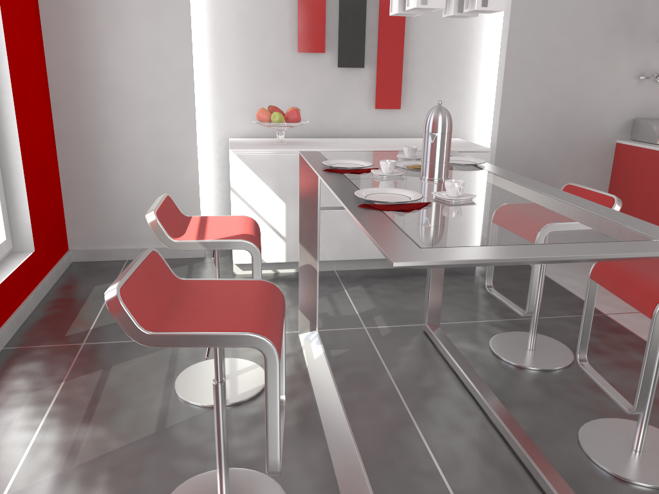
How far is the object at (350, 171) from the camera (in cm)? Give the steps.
Edges: (325, 169), (377, 169)
Actual size ~ 20.7 cm
Size in the image = 377 - 325 = 52 px
Focal length ~ 570 px
Distance from the camera = focal length * actual size / size in the image = 570 * 20.7 / 52 = 226.9 cm
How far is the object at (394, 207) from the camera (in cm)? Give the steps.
Edges: (358, 206), (430, 203)
Actual size ~ 21.0 cm
Size in the image = sqrt((430 - 358)**2 + (206 - 203)**2) = 72 px
Distance from the camera = focal length * actual size / size in the image = 570 * 21.0 / 72 = 166.2 cm
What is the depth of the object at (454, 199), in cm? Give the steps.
Edges: (431, 193), (475, 196)
Actual size ~ 14.0 cm
Size in the image = sqrt((475 - 431)**2 + (196 - 193)**2) = 44 px
Distance from the camera = focal length * actual size / size in the image = 570 * 14.0 / 44 = 181.4 cm
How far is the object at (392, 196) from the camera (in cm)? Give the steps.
Edges: (355, 195), (422, 195)
Actual size ~ 21.0 cm
Size in the image = 422 - 355 = 67 px
Distance from the camera = focal length * actual size / size in the image = 570 * 21.0 / 67 = 178.7 cm
